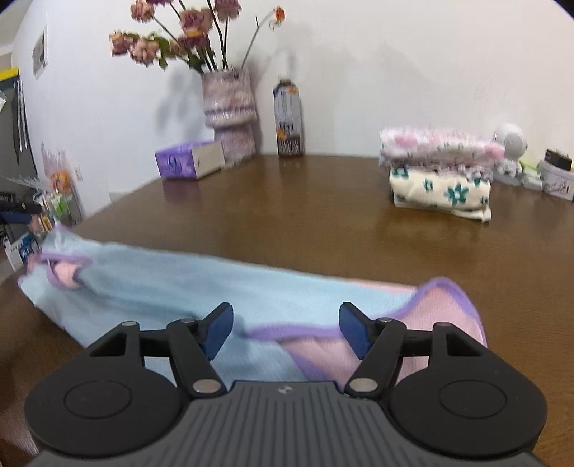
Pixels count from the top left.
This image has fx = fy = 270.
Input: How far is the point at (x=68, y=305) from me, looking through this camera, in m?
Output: Maybe 0.204 m.
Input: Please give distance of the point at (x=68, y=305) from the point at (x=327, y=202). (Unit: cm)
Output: Just about 35.3 cm.
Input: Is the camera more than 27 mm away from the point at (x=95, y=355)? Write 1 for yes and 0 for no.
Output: 1
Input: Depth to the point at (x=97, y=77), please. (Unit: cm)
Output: Its depth is about 82.4 cm.
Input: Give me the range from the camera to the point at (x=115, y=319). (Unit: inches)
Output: Looks like 7.6 in.
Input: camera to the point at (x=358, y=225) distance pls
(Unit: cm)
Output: Somewhere near 31.2 cm.
